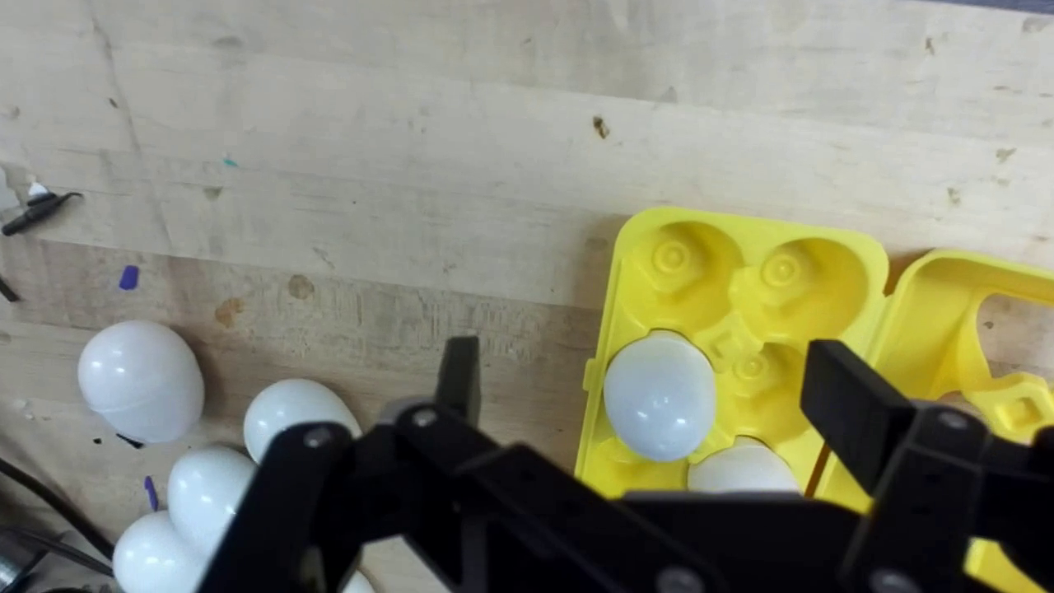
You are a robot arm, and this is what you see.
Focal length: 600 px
Give an estimate of the distance between the yellow tray seen at (759,285) and the white egg seen at (141,380).

about 272mm

Edge to edge, how wide is the white egg seen at (141,380)?

about 57mm

Say the depth of the yellow tray.

about 259mm

